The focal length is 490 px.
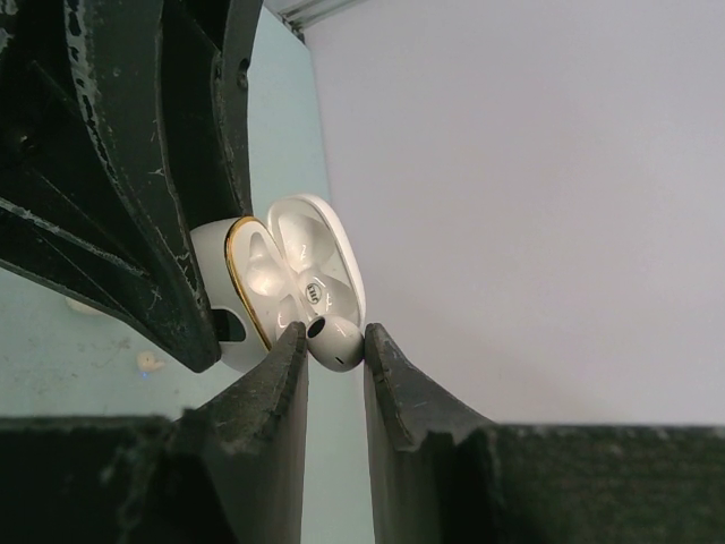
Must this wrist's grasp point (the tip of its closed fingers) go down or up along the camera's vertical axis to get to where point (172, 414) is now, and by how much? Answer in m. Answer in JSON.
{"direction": "down", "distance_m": 0.109}

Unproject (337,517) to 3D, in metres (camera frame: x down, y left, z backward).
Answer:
(0.329, 0.035, -0.650)

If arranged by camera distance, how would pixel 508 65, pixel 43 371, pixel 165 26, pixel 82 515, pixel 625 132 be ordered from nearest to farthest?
pixel 82 515 → pixel 165 26 → pixel 43 371 → pixel 625 132 → pixel 508 65

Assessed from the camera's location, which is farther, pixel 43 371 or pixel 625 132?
pixel 625 132

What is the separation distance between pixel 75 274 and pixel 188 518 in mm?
117

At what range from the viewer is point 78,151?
0.11 metres

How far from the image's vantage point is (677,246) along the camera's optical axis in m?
0.63

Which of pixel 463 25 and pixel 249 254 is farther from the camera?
pixel 463 25

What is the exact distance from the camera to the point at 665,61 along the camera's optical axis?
0.65 metres

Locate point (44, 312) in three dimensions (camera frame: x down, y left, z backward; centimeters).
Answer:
(2.9, 22.8, -33.6)

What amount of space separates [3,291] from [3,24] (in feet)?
0.98

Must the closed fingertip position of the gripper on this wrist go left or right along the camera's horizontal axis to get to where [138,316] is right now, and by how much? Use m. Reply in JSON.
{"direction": "left", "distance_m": 0.058}

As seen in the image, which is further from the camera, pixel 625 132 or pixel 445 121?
pixel 445 121

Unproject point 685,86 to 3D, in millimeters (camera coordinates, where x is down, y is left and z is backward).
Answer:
(-237, -412, -639)

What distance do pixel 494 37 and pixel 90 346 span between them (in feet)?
2.27

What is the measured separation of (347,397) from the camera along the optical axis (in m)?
0.74

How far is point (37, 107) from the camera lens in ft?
0.34

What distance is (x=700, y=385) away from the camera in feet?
1.99

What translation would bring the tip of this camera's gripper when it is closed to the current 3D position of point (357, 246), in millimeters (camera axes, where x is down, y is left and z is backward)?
(-60, 1, -654)

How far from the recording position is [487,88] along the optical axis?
2.428ft

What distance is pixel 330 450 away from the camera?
0.67 metres

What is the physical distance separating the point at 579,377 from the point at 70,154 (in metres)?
0.68

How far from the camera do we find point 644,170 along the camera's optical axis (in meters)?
0.65

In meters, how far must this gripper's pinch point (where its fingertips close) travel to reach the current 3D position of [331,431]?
0.57

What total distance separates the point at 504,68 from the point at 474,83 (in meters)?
0.05

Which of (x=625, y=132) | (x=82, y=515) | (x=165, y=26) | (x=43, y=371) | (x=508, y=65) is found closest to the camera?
(x=82, y=515)

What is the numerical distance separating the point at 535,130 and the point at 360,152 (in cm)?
27.2
